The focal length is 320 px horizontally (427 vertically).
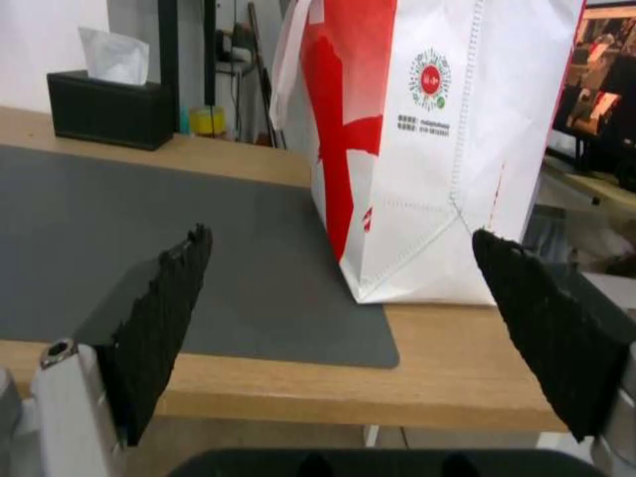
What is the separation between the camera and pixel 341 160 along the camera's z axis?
0.35 m

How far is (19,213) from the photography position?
425mm

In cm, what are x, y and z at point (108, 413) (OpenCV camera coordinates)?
(-4.8, 3.0, 7.3)

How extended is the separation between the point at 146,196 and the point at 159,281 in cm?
49.4

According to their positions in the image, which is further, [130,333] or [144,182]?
[144,182]

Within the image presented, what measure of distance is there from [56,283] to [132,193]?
0.21 m

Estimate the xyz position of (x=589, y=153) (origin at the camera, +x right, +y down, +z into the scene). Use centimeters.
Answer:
(101.0, -23.1, 118.5)

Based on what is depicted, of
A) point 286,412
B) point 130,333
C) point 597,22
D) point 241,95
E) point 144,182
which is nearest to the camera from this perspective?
point 130,333

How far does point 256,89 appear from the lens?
2597 millimetres

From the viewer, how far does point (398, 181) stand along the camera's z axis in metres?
0.34

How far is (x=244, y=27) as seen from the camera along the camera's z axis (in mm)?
2419

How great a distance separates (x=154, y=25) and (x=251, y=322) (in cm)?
87.5

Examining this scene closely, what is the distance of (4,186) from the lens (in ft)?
1.54

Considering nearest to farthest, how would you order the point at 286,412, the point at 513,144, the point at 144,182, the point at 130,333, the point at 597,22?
the point at 130,333 < the point at 286,412 < the point at 513,144 < the point at 144,182 < the point at 597,22

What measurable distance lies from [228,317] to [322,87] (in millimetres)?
215

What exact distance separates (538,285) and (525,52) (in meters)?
0.31

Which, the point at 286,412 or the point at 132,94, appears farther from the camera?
the point at 132,94

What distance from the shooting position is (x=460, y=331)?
0.38 meters

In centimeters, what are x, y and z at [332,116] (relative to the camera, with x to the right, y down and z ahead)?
(1.5, -9.9, 35.5)

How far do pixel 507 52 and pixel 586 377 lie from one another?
319mm

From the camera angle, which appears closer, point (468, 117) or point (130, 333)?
point (130, 333)

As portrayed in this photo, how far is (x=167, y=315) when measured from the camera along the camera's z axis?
0.09 m

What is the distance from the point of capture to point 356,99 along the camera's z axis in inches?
13.02
